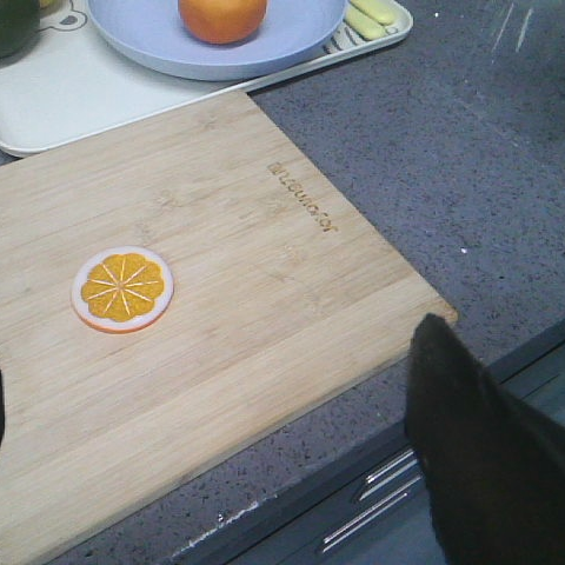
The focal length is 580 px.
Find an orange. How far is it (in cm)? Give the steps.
Position in the image: (220, 22)
Edges: (184, 21), (260, 21)
Size in the image = 260 − 184 = 76 px
True size ≈ 6.4 cm
Distance from the camera = focal length × true size ÷ size in the image = 580 × 6.4 ÷ 76 = 48.8 cm
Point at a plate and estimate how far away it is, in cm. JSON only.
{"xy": [144, 30], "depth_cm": 52.1}
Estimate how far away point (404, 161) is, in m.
0.411
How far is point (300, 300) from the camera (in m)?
0.329
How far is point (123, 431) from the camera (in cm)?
28.0
